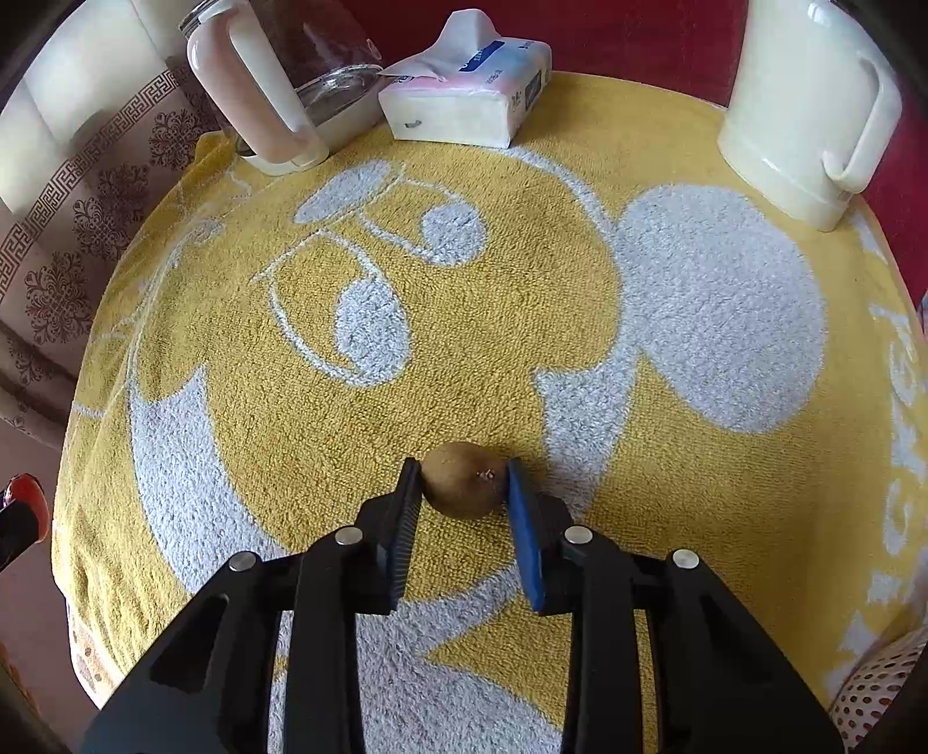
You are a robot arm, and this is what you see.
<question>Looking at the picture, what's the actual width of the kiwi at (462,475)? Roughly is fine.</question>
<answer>About 1 in across.</answer>
